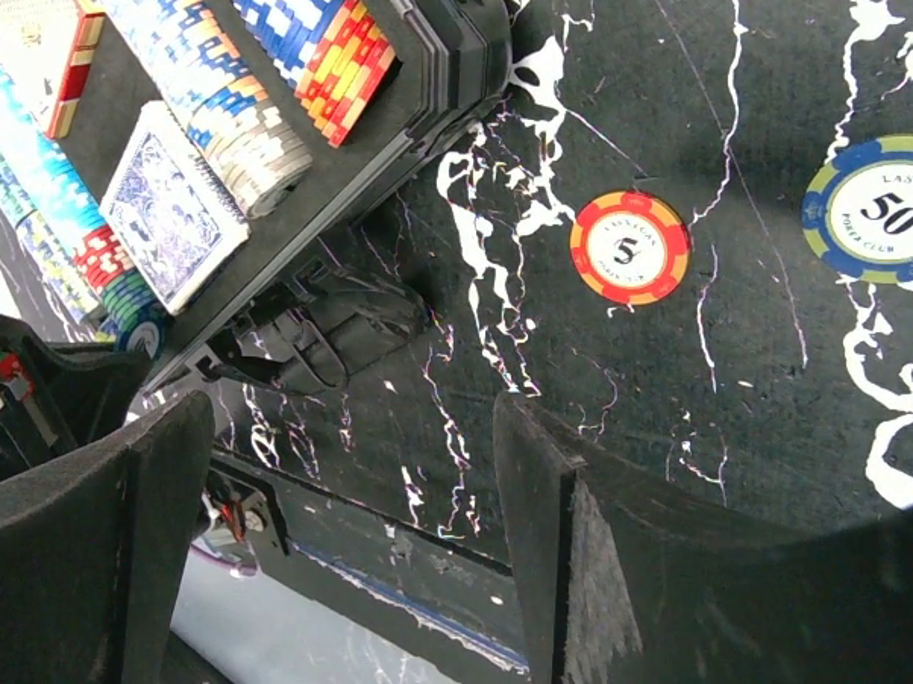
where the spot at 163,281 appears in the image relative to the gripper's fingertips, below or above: above
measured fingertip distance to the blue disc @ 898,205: 0.150 m
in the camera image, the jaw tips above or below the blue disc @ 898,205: below
